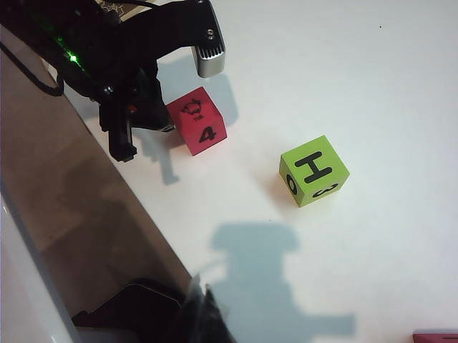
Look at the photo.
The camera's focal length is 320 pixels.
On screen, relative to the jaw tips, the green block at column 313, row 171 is higher.
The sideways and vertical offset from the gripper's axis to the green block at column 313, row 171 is 3.4 inches right and 3.6 inches down.
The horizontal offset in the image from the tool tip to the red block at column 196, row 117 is 1.5 inches left.
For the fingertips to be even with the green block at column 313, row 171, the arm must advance 8.7 inches.
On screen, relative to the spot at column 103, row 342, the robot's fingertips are higher.
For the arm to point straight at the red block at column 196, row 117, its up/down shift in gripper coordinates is 2.3 inches down.
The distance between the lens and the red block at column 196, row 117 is 14.4 inches.
